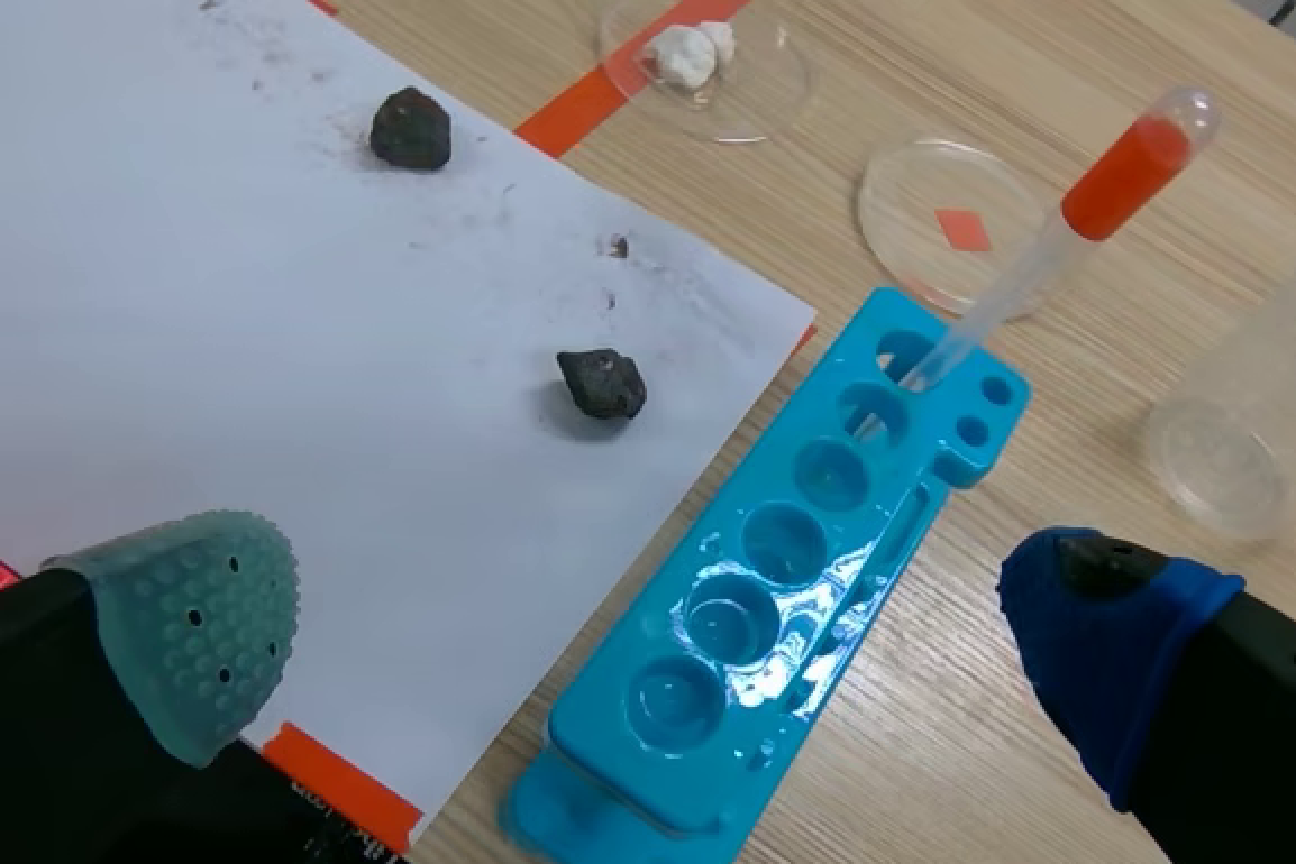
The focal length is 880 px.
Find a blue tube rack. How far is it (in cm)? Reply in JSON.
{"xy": [681, 728], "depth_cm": 17.3}
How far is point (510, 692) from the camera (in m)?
0.24
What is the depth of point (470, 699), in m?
0.23
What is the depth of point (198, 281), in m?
0.27
